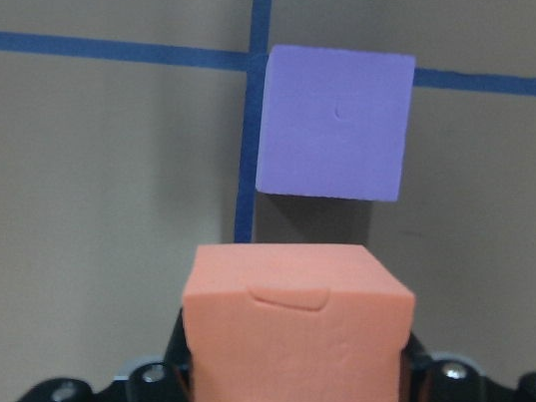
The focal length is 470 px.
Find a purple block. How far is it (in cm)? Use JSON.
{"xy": [336, 104], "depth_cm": 19.1}
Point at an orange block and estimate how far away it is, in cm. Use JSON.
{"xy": [296, 328], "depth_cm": 12.2}
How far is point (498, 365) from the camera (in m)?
0.273
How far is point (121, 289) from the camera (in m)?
0.263
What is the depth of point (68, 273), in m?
0.262
